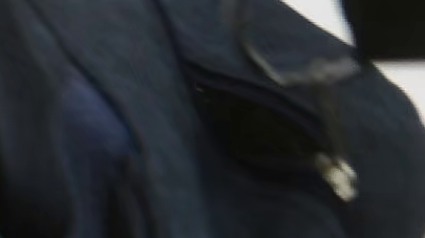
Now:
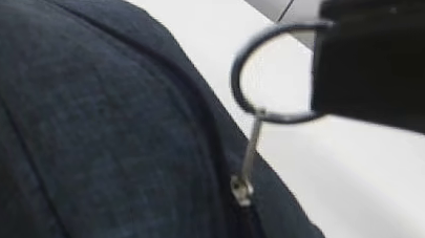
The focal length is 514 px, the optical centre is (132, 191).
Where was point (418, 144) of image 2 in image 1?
out of view
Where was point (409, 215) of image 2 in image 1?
out of view
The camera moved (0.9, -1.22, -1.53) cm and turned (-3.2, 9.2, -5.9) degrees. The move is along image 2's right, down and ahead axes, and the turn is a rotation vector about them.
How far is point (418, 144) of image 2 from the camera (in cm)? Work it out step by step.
Same point in image 1: out of view, so can't triangulate
Depth by eye: about 54.1 cm
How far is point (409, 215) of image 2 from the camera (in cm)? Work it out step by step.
Same point in image 1: out of view, so can't triangulate
Depth by eye: about 48.3 cm
